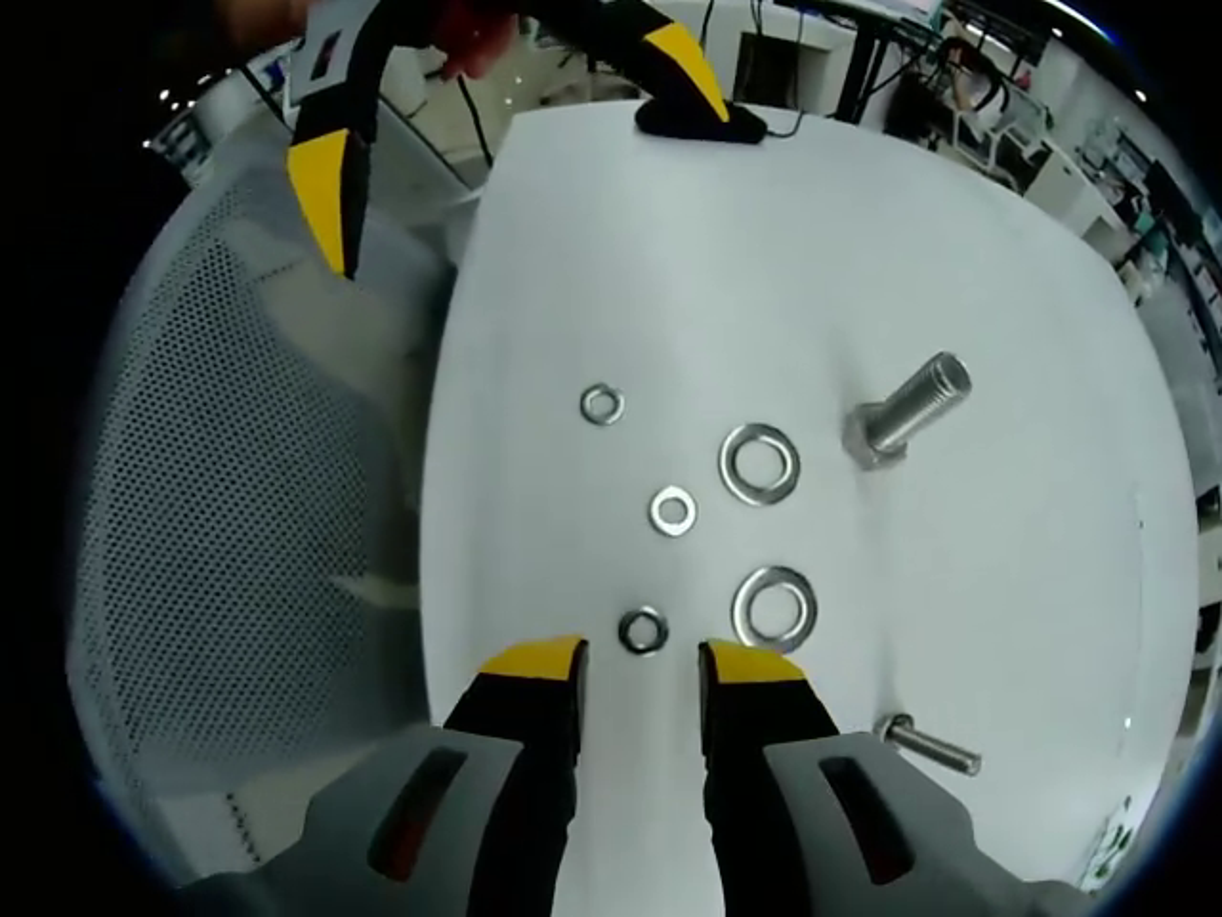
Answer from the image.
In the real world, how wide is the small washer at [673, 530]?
0.019 meters

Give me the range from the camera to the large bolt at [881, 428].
0.145 meters

